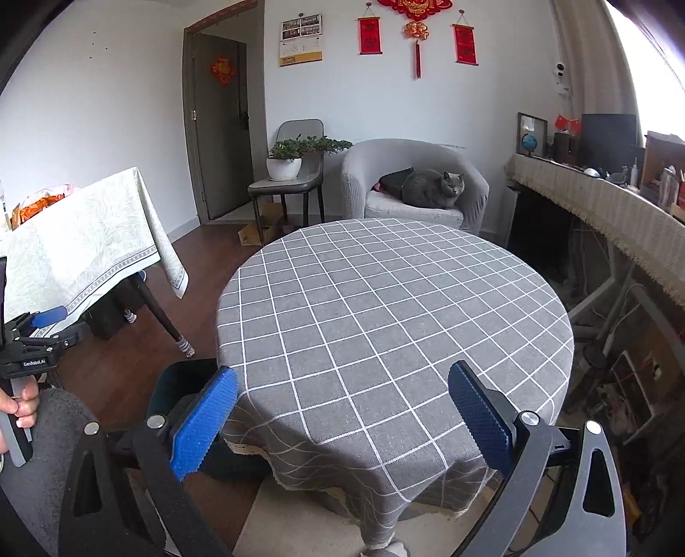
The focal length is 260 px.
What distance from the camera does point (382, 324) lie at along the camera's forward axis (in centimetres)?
26.9

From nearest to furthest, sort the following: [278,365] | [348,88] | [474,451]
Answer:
1. [474,451]
2. [278,365]
3. [348,88]

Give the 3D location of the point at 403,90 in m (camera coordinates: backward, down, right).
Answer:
(-1.282, -1.260, 0.388)

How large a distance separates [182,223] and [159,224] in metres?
1.761

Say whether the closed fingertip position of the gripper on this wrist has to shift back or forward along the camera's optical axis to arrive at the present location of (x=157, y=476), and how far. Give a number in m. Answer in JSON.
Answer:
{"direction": "back", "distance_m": 0.089}

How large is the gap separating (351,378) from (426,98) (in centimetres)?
174.4

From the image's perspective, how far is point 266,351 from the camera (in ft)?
0.787

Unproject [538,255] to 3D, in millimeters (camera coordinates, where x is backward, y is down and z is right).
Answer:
(-1323, -214, 1252)

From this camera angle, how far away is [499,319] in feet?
0.866

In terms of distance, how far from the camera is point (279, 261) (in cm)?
39.4

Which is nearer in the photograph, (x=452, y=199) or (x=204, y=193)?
(x=452, y=199)

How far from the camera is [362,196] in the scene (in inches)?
44.33

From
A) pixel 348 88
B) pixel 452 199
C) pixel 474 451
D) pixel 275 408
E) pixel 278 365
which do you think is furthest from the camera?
pixel 348 88

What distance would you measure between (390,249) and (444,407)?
11.16 inches

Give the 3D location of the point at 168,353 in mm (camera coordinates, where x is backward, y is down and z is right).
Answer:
(-890, 266, -716)

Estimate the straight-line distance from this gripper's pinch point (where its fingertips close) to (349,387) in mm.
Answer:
88

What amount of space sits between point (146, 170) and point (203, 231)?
79.1cm

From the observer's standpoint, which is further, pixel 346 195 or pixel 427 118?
pixel 427 118

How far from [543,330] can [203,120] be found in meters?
2.767

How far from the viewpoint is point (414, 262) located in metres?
0.382

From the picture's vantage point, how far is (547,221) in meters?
1.199

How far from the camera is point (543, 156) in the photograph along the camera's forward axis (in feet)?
3.876

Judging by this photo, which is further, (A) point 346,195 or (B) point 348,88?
(B) point 348,88

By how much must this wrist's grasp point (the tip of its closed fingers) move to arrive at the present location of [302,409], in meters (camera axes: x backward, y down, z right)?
(-0.058, 0.057, -0.031)

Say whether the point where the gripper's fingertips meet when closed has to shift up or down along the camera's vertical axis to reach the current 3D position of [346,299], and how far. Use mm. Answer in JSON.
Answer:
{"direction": "up", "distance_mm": 24}

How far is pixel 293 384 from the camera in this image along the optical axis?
0.208m

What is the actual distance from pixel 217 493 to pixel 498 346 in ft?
2.390
